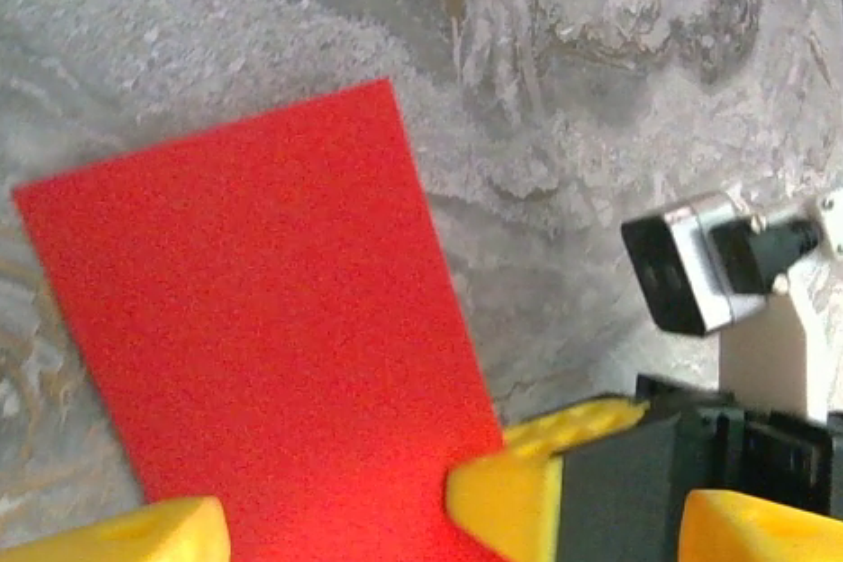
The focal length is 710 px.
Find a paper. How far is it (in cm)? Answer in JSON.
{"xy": [253, 357], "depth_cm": 18.4}
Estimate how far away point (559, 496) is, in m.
0.193
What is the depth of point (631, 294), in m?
0.320
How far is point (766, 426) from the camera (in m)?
0.206
